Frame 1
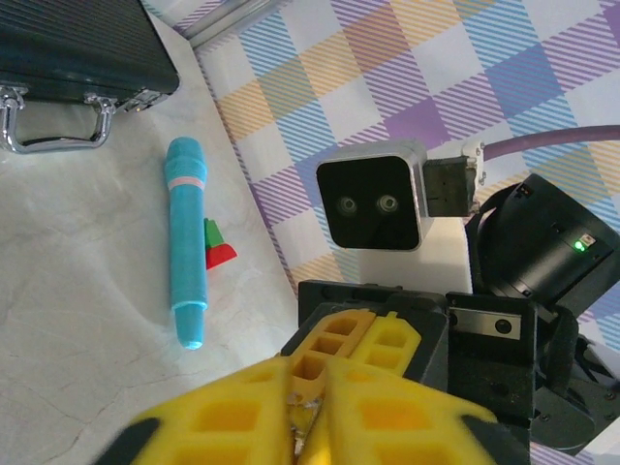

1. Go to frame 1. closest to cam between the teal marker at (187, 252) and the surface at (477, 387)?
Closer: the surface at (477, 387)
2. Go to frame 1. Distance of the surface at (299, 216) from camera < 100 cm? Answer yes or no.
yes
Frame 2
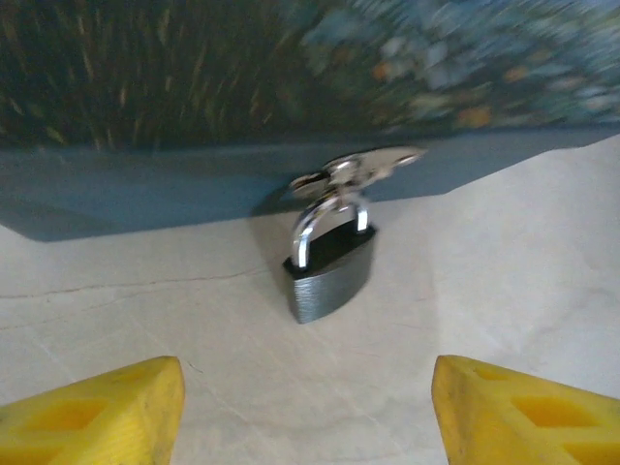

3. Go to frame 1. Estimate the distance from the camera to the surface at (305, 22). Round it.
68 cm or so.
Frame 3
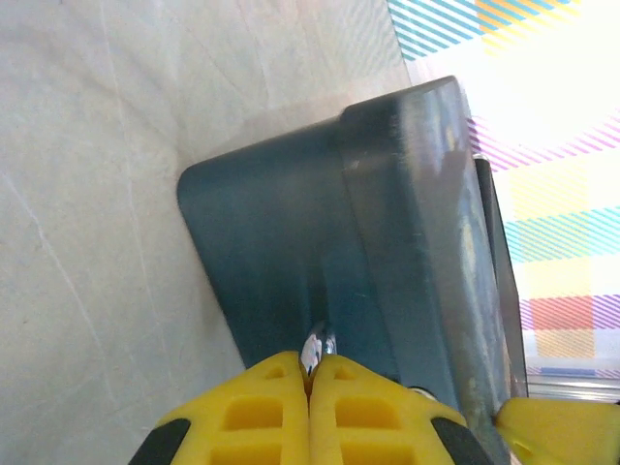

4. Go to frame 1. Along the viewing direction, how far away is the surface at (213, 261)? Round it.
40 cm or so.
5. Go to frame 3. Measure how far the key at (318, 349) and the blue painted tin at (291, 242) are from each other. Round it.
Around 3 cm.
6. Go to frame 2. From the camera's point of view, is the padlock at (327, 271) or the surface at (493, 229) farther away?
The surface at (493, 229).
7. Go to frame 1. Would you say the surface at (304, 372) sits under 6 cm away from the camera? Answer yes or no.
no
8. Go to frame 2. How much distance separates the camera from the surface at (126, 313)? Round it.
Roughly 12 cm.
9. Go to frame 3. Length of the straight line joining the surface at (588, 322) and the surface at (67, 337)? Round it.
Looks like 77 cm.
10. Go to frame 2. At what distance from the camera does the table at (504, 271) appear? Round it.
I'd estimate 17 cm.
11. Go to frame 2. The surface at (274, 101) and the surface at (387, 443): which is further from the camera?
The farther one is the surface at (387, 443).
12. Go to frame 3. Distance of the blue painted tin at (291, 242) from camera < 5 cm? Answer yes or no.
no
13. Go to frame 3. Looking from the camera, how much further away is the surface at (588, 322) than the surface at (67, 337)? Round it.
Around 54 cm, I think.
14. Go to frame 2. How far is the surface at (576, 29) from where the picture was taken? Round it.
9 cm, roughly.
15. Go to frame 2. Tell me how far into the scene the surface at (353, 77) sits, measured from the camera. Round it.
Its depth is about 7 cm.
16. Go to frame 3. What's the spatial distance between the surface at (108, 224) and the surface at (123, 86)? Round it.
About 4 cm.
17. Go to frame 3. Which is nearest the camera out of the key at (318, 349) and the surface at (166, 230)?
That would be the key at (318, 349).
